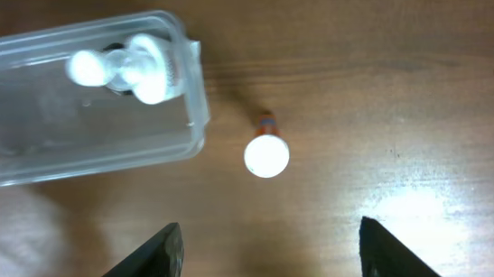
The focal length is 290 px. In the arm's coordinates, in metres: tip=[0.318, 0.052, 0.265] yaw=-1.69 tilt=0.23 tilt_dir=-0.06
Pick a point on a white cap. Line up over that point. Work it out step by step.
White cap: at (266, 153)
Where the gripper would land: (263, 141)
Error right in the image ≈ 0.003 m
Error up in the image ≈ -0.011 m
Image right, in the arm's axes = (cos(yaw), sin(yaw)) = (cos(-1.69), sin(-1.69)) = (-0.119, -0.993)
Image up, in the arm's axes = (-sin(yaw), cos(yaw)) = (0.993, -0.119)
Move = error right * image right + error up * image up = 0.003 * (-0.119, -0.993) + (-0.011) * (0.993, -0.119) = (-0.011, -0.002) m
Target = tip + move = (0.318, 0.052) + (-0.011, -0.002) = (0.307, 0.050) m
Distance to move = sqrt((-0.011)^2 + (-0.002)^2) = 0.011 m
Lined up already (within 0.02 m)? 0.011 < 0.02, so yes
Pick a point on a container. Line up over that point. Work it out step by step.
Container: at (60, 129)
Where the gripper would land: (263, 141)
Error right in the image ≈ -0.264 m
Error up in the image ≈ -0.018 m (measured parallel to the ground, though from here the point appears above the landing spot)
Image right, in the arm's axes = (cos(yaw), sin(yaw)) = (cos(-1.69), sin(-1.69)) = (-0.119, -0.993)
Image up, in the arm's axes = (-sin(yaw), cos(yaw)) = (0.993, -0.119)
Move = error right * image right + error up * image up = -0.264 * (-0.119, -0.993) + (-0.018) * (0.993, -0.119) = (0.014, 0.264) m
Target = tip + move = (0.318, 0.052) + (0.014, 0.264) = (0.332, 0.316) m
Distance to move = sqrt(0.014^2 + 0.264^2) = 0.264 m
Lined up already (within 0.02 m)? 0.264 >= 0.02, so no
